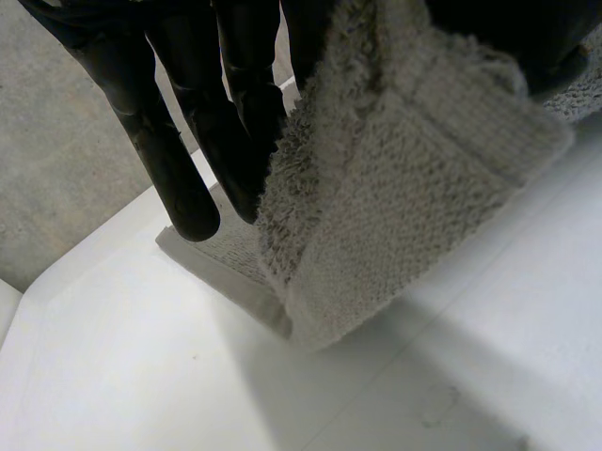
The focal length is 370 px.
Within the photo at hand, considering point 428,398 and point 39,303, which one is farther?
point 39,303

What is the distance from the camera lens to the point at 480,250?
0.558 ft

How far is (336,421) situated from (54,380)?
0.872 feet

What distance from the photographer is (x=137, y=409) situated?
0.703 ft

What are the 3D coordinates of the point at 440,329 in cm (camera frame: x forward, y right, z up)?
(15.1, 5.7, -4.1)

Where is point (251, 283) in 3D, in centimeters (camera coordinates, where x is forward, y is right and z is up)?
(23.8, -3.2, -3.5)

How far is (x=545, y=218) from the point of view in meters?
0.17

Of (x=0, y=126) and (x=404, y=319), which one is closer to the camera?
(x=404, y=319)

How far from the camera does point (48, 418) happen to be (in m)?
0.26

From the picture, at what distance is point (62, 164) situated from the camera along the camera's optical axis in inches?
21.42

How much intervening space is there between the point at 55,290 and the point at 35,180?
184 millimetres

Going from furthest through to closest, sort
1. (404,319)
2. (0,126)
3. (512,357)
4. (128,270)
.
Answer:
(0,126)
(128,270)
(404,319)
(512,357)

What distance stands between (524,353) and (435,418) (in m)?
0.04

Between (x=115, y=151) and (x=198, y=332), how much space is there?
0.44 meters

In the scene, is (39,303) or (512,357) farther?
(39,303)

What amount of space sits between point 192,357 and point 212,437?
0.06 metres

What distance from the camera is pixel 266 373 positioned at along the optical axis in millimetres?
182

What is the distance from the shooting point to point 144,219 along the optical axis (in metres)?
0.48

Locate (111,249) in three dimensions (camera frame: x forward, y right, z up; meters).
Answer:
(0.461, -0.239, -0.026)

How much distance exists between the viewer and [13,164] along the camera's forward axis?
0.52 metres

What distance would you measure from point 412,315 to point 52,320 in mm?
396

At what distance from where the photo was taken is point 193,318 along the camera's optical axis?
0.25 metres

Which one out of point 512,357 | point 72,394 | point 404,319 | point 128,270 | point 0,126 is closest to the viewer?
point 512,357
